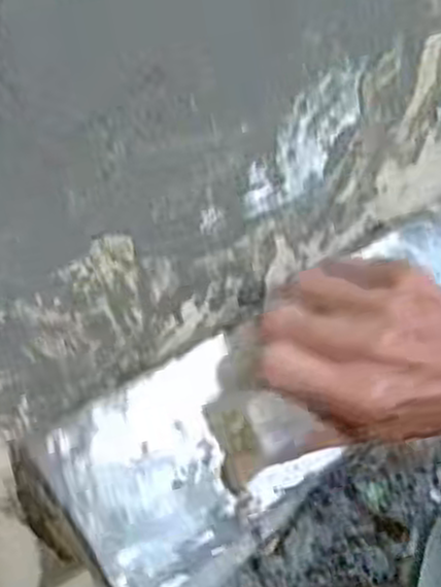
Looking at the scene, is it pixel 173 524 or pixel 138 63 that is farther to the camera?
pixel 173 524

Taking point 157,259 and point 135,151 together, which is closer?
point 135,151

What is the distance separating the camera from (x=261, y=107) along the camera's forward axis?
41.8 cm

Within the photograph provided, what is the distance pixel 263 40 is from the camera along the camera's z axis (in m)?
0.394

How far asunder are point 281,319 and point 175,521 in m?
0.117

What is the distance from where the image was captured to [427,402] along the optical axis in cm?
40.3

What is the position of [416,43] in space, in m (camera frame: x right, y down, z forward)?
(0.112, -0.139, 0.484)

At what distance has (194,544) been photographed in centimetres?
42.0

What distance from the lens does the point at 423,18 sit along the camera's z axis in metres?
0.475

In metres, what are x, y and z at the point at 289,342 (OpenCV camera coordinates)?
(0.033, 0.024, 0.402)

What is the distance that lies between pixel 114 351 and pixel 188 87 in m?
0.140

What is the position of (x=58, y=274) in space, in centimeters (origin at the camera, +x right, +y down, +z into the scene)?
(-7.1, -0.7, 38.1)

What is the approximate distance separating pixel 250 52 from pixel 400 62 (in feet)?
0.420

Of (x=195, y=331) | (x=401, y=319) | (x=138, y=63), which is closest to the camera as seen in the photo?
(x=138, y=63)

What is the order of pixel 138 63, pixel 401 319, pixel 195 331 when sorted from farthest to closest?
pixel 195 331 → pixel 401 319 → pixel 138 63

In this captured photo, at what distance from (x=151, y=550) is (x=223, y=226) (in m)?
0.172

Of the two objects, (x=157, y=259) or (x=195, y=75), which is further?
(x=157, y=259)

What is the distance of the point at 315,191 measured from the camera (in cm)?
49.2

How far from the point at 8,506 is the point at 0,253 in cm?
16.3

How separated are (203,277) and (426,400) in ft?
0.457

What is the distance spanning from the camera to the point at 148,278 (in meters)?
0.425

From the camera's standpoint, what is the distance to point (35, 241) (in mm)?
361

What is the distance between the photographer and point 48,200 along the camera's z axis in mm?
354
